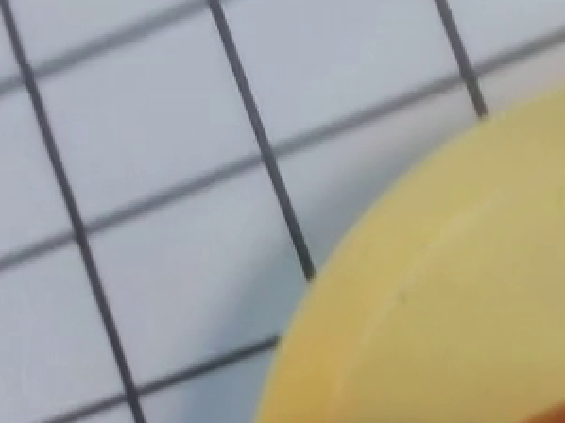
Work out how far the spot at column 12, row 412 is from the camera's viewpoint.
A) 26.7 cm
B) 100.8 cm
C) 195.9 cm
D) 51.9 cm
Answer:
A) 26.7 cm
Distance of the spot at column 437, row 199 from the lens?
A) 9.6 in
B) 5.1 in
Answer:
A) 9.6 in
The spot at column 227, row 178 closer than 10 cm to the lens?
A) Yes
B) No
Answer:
B) No
